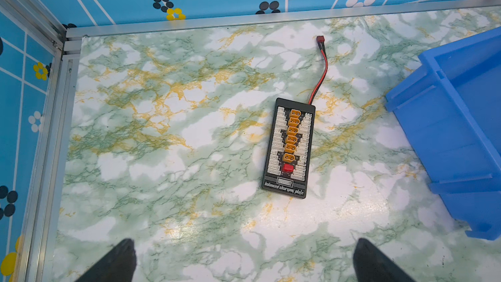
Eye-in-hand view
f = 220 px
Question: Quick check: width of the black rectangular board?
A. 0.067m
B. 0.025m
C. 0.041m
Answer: A.

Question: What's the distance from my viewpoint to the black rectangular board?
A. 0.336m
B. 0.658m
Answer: A.

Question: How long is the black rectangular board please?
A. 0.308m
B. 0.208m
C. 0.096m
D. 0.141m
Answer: D.

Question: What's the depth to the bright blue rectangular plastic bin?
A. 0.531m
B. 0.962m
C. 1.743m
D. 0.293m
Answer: D.

